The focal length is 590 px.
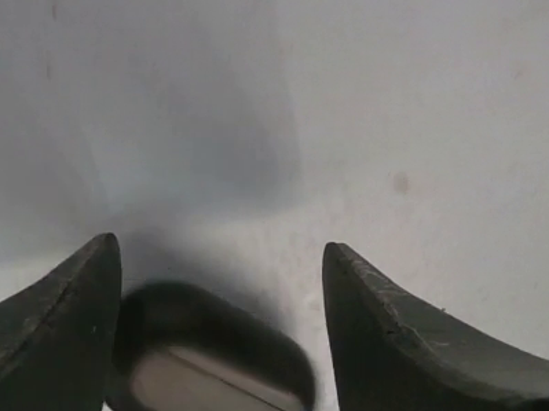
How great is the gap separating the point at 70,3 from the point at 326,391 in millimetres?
135

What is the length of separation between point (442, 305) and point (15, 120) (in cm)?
13.6

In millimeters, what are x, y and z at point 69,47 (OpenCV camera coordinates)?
(-49, -37, 135)

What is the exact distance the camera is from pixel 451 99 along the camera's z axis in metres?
0.168

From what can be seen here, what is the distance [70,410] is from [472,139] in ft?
0.424

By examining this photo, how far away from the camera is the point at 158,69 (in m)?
0.143

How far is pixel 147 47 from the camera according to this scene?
14.0cm

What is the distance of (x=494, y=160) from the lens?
0.587ft

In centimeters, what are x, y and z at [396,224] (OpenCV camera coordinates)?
(3.5, 0.5, 17.6)

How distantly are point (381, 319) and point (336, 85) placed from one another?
0.256 ft

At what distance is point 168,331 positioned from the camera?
151 millimetres

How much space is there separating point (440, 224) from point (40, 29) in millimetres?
124

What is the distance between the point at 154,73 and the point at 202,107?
0.049 ft

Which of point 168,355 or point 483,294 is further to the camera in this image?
point 483,294

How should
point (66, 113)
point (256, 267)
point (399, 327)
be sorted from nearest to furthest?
1. point (399, 327)
2. point (66, 113)
3. point (256, 267)

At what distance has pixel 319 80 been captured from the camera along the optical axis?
15.5 centimetres

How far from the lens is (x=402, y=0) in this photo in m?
0.155

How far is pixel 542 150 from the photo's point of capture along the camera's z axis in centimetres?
18.3

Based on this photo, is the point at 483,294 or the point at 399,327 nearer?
the point at 399,327

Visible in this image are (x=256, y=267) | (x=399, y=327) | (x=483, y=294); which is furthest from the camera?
(x=483, y=294)

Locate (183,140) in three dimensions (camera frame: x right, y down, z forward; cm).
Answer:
(-2.3, -1.7, 15.0)

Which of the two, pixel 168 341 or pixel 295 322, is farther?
pixel 295 322

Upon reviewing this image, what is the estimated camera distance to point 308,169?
16.3cm
